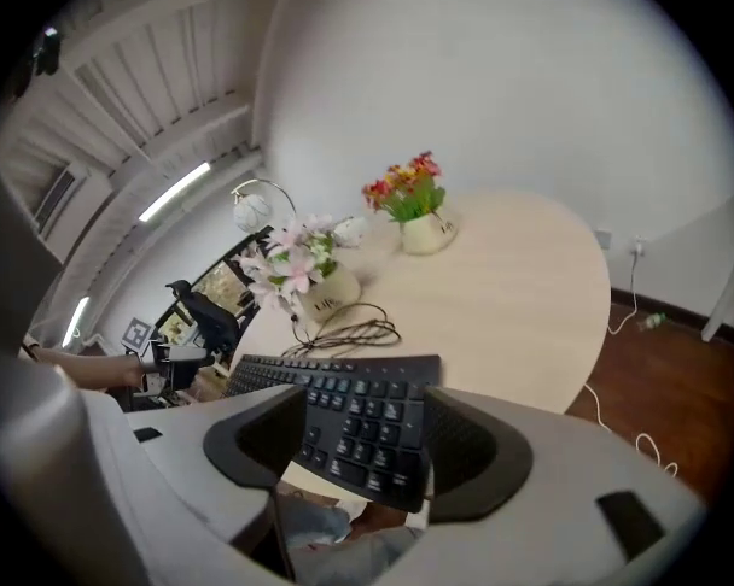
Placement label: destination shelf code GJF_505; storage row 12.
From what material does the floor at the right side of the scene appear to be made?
The floor appears to be made of reddish-brown wood.
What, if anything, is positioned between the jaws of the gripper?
A black computer keyboard
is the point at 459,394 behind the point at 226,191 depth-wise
Nope
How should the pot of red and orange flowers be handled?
Grasp the pot gently, avoiding the petals
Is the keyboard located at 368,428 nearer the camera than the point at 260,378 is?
Yep
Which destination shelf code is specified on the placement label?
The specified destination shelf code is GJF_505.
